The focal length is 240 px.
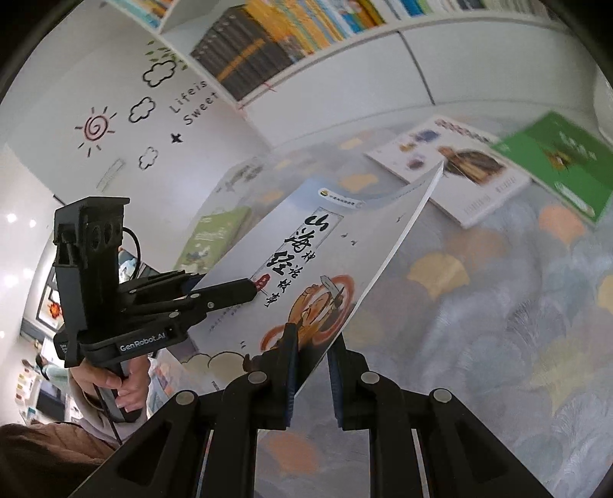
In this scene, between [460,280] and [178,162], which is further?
[178,162]

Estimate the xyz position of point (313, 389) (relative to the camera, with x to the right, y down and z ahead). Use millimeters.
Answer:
(3, 107, 196)

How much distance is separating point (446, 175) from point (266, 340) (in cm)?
25.6

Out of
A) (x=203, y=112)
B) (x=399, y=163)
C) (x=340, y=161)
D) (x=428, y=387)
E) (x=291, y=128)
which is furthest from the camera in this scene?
(x=203, y=112)

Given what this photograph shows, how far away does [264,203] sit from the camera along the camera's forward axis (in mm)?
455

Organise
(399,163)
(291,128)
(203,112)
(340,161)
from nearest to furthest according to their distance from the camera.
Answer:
1. (399,163)
2. (340,161)
3. (291,128)
4. (203,112)

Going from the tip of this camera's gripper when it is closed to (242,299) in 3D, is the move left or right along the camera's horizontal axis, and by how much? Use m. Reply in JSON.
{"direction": "left", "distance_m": 0.049}

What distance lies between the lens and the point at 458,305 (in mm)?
160

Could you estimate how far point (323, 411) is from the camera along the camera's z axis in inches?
7.05

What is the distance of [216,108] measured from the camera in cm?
146.2

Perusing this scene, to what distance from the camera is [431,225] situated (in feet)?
0.694

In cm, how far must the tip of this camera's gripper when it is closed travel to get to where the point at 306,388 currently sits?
10.1

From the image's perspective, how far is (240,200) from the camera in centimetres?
55.6

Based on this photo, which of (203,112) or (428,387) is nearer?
(428,387)

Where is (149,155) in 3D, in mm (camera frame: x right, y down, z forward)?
(-1088, -786, 1183)

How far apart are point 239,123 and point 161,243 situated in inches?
45.87

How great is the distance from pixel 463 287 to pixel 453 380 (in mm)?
75

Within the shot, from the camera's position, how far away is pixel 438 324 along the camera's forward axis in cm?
16.4

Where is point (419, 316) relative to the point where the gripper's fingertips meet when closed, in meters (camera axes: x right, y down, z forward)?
(0.089, 0.001, 0.047)

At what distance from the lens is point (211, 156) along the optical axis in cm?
153.3

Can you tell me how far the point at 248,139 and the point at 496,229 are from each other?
2040 mm

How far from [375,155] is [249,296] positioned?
297 millimetres

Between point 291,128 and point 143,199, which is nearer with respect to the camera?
point 291,128

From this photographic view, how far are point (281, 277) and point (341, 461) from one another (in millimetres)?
158

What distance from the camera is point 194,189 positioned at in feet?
4.872

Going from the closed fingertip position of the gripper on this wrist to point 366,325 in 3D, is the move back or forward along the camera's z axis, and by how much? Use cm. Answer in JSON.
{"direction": "forward", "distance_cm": 7.2}

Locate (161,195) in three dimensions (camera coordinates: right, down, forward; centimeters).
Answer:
(-101.0, -51.4, 131.4)
